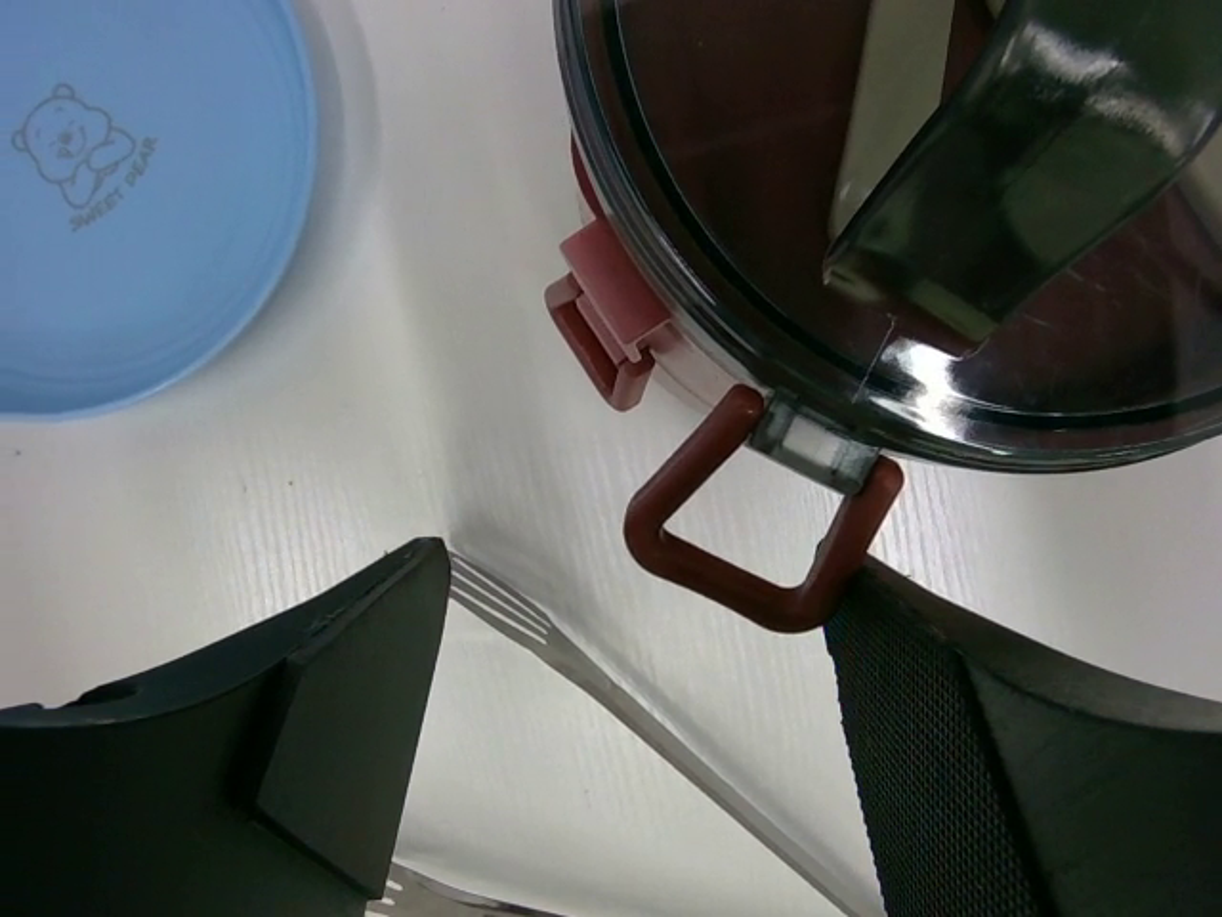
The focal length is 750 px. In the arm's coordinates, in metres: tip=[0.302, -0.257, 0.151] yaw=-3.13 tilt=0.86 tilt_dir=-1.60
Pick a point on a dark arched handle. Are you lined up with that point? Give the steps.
Dark arched handle: at (969, 214)
Where the gripper would land, going straight down: (615, 505)
Gap right in the picture ≈ 0.040 m
Gap up in the picture ≈ 0.050 m
Picture right, in the arm's axes = (cos(yaw), sin(yaw)) = (cos(-3.13), sin(-3.13)) = (-1.000, -0.012)
Picture up, in the arm's axes = (-sin(yaw), cos(yaw)) = (0.012, -1.000)
Move = gap right × picture right + gap up × picture up = 0.040 × (-1.000, -0.012) + 0.050 × (0.012, -1.000) = (-0.039, -0.050) m
Target = tip + move = (0.302, -0.257) + (-0.039, -0.050) = (0.263, -0.307) m
Length of the move = √((-0.039)² + (-0.050)²) = 0.063 m
Lined up (within 0.02 m)? 0.063 ≥ 0.02, so no
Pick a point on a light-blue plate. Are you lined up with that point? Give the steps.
Light-blue plate: at (159, 119)
Where the gripper would land, going straight down: (615, 505)
Gap right in the picture ≈ -0.165 m
Gap up in the picture ≈ 0.142 m
Picture right, in the arm's axes = (cos(yaw), sin(yaw)) = (cos(-3.13), sin(-3.13)) = (-1.000, -0.012)
Picture up, in the arm's axes = (-sin(yaw), cos(yaw)) = (0.012, -1.000)
Move = gap right × picture right + gap up × picture up = -0.165 × (-1.000, -0.012) + 0.142 × (0.012, -1.000) = (0.167, -0.140) m
Target = tip + move = (0.302, -0.257) + (0.167, -0.140) = (0.469, -0.397) m
Length of the move = √(0.167² + (-0.140)²) = 0.218 m
Lined up (within 0.02 m)? 0.218 ≥ 0.02, so no
